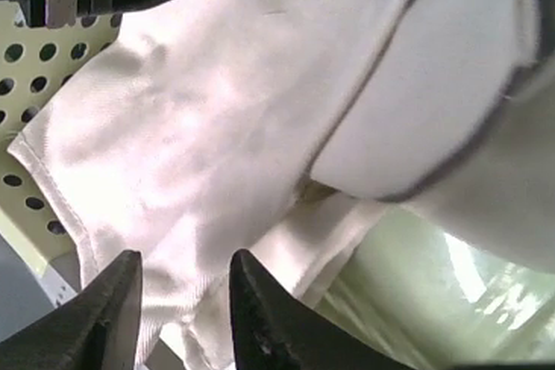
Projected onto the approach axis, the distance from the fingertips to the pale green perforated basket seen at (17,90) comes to 9.6 cm.
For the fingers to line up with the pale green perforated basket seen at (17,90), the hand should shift 6.8 cm left.
